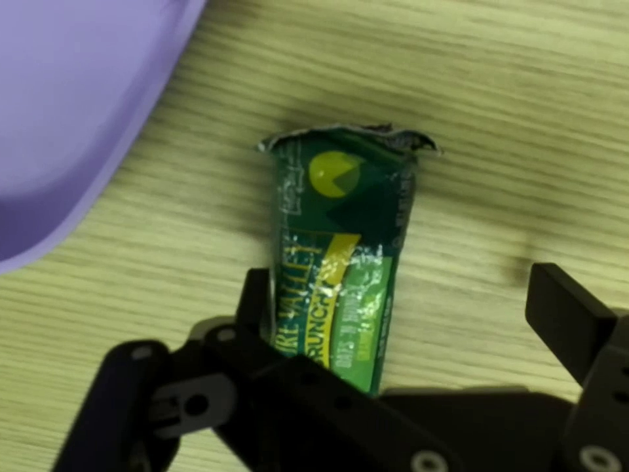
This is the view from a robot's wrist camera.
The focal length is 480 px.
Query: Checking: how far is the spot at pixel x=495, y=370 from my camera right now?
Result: About 18.5 cm from the camera.
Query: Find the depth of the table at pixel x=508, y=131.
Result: Its depth is about 14.8 cm.
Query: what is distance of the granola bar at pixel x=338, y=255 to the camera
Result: Looks like 14.1 cm.
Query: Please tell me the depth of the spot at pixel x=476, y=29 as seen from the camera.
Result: That's 13.7 cm.
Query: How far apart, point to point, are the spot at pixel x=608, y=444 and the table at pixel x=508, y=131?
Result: About 10.1 cm.
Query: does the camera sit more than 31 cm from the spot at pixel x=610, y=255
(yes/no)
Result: no
